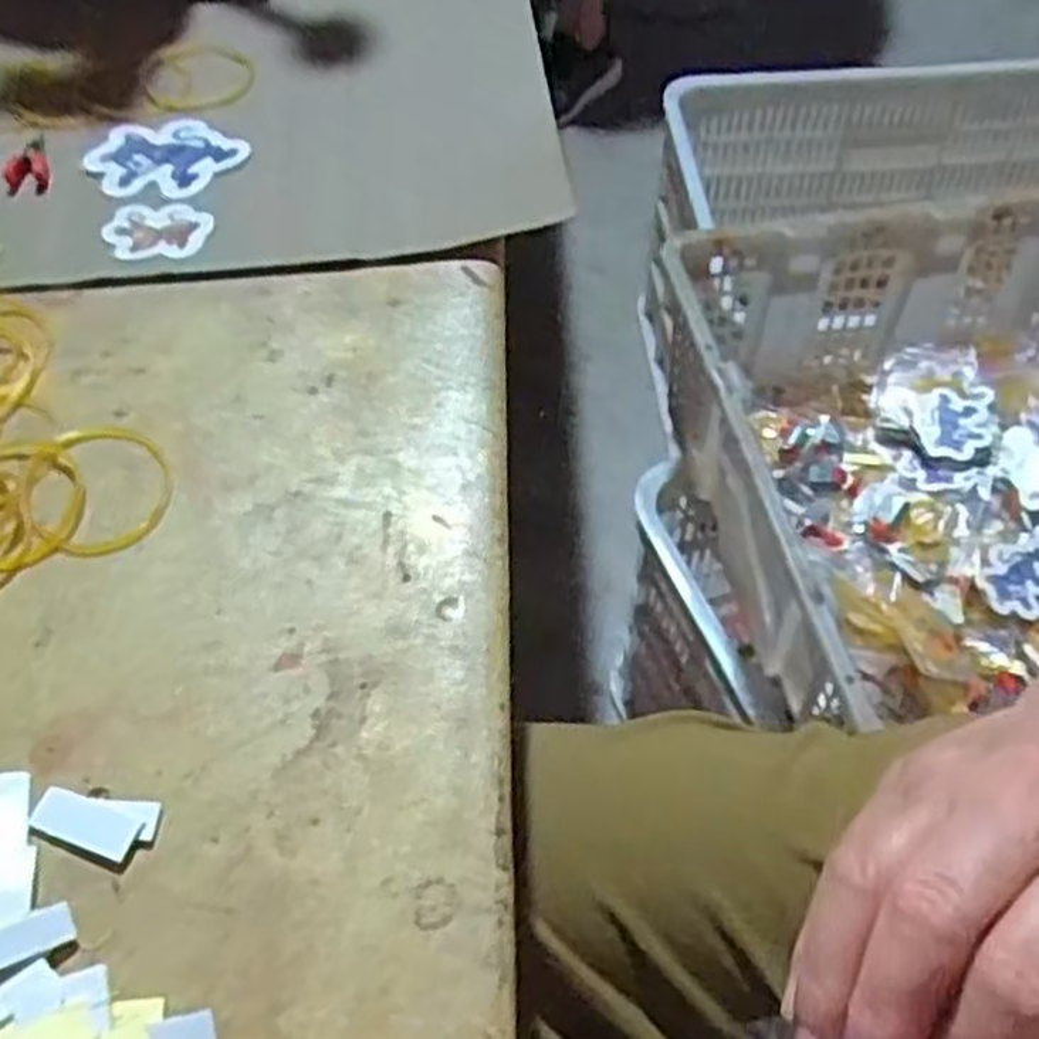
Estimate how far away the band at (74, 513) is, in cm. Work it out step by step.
Opposite edges: (15, 496), (171, 496)
True size ≈ 4.9 cm
Size in pixels = 171 − 15 = 156 px
Focal length ≈ 1040 px
Distance = focal length × true size ÷ size in pixels = 1040 × 4.9 ÷ 156 = 32.7 cm
